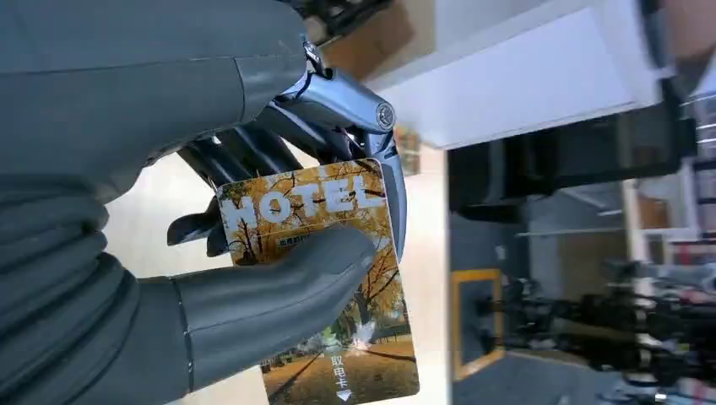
The point at (442,197) lies at roughly 43.1 cm from the camera.
